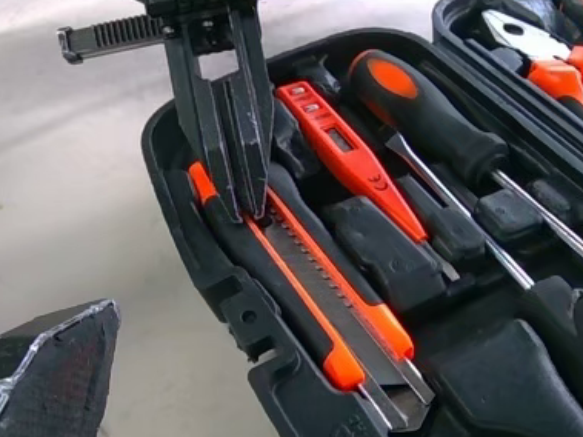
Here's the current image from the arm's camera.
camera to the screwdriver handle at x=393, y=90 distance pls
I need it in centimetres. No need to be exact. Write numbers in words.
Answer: Twenty-three centimetres.
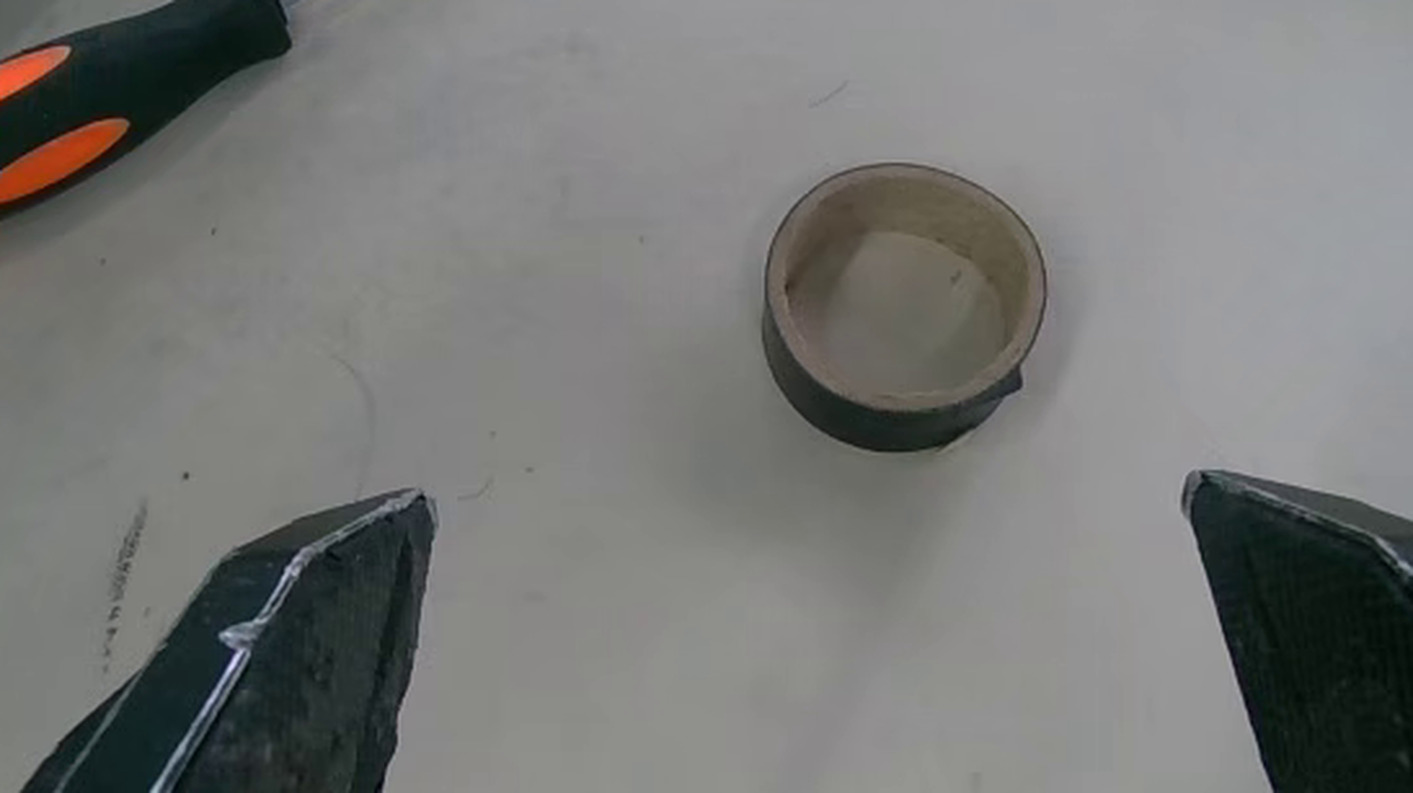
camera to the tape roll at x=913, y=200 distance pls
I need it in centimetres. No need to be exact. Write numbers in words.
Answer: Nineteen centimetres.
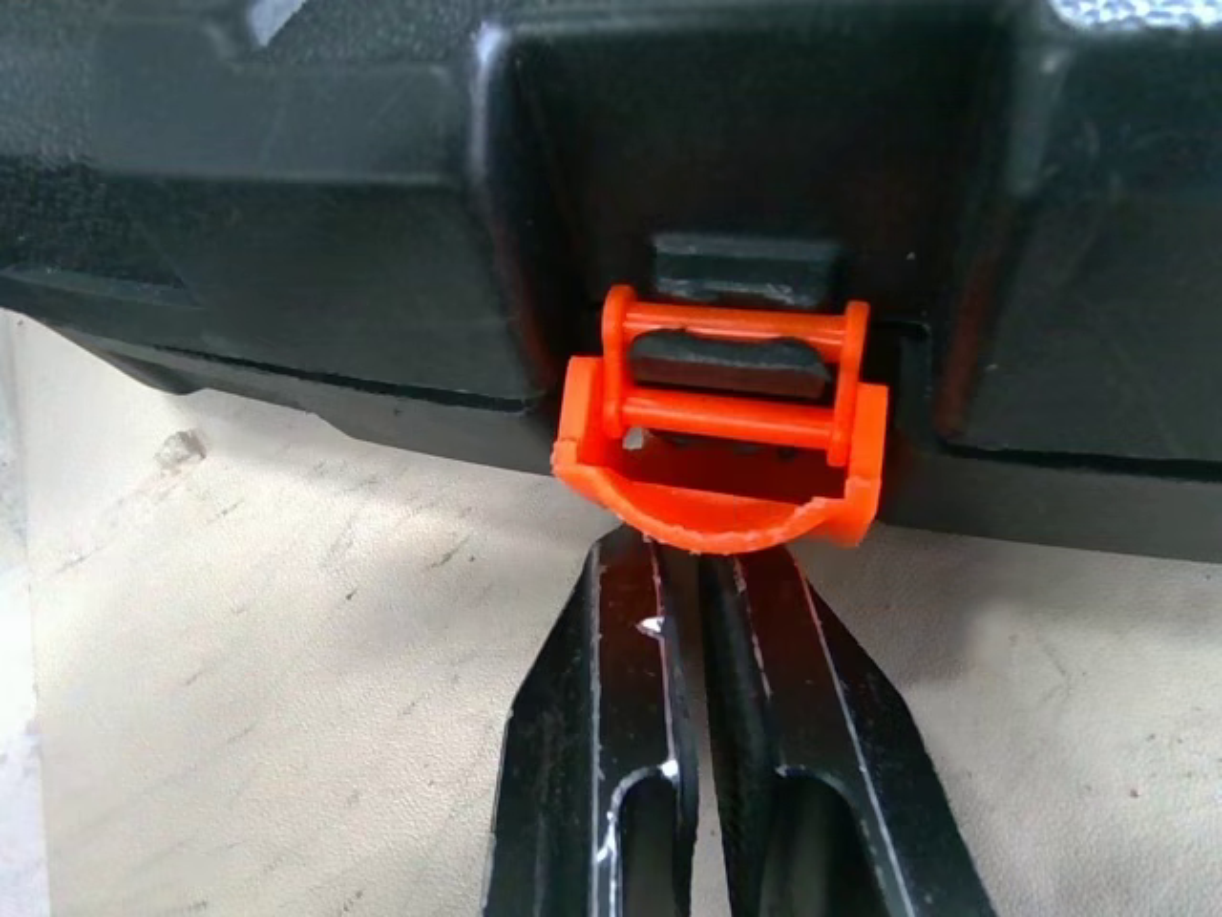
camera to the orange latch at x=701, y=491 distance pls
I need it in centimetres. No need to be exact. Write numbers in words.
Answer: Seven centimetres.
